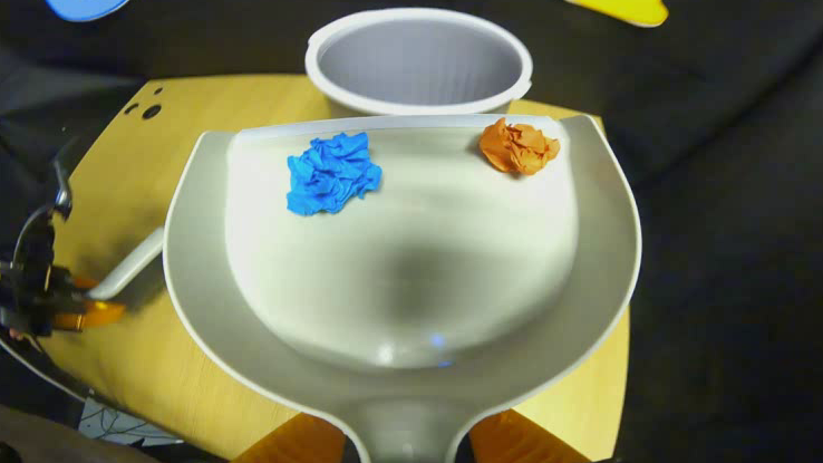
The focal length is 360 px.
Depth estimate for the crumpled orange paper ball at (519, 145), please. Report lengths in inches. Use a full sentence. The crumpled orange paper ball at (519, 145) lies at roughly 6.5 in from the camera.
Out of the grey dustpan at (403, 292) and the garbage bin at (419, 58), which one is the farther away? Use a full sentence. Ranking the grey dustpan at (403, 292) and the garbage bin at (419, 58) by depth, the farther comes out as the garbage bin.
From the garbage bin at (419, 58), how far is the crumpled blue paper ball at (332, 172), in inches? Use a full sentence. The distance separating the garbage bin at (419, 58) and the crumpled blue paper ball at (332, 172) is roughly 13.6 in.
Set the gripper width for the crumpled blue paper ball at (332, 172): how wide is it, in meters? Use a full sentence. A grasp on the crumpled blue paper ball at (332, 172) requires a jaw opening of about 0.046 m.
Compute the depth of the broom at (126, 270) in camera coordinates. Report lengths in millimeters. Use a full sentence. The z-distance from the camera to the broom at (126, 270) is 341 mm.
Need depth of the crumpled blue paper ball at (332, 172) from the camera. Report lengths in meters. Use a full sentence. The range from the camera to the crumpled blue paper ball at (332, 172) is 0.170 m.
